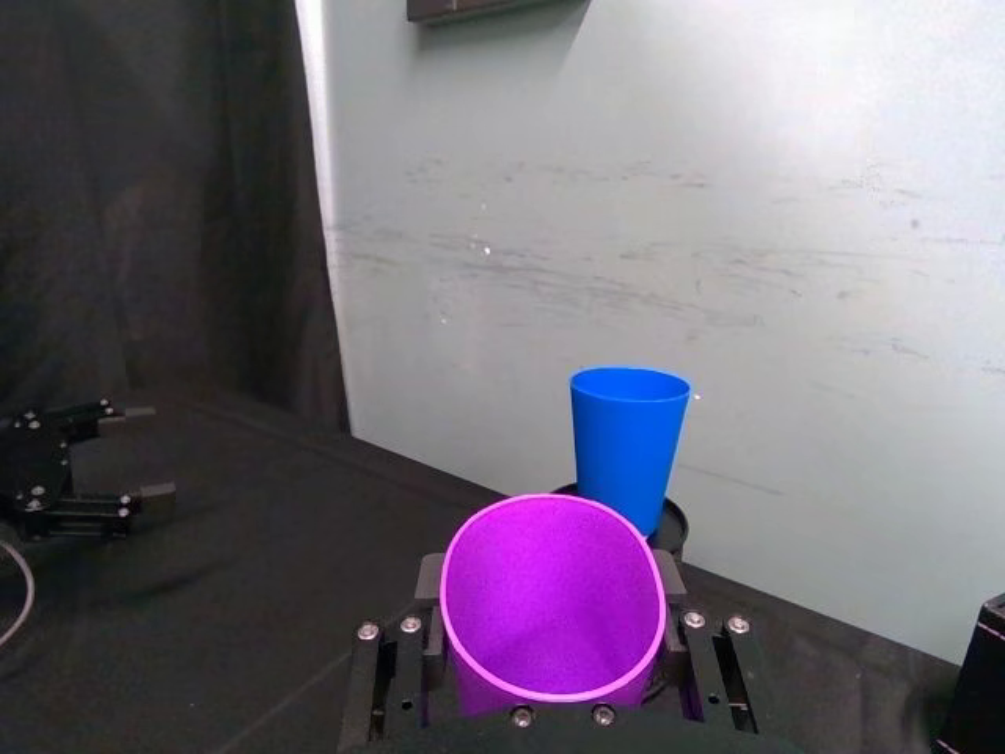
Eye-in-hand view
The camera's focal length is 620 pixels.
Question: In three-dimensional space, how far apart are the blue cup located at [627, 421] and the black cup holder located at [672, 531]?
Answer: About 8.0 cm.

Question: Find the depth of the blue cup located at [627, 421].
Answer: Roughly 30.4 cm from the viewpoint.

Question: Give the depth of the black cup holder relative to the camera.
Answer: It's roughly 34.1 cm from the lens.

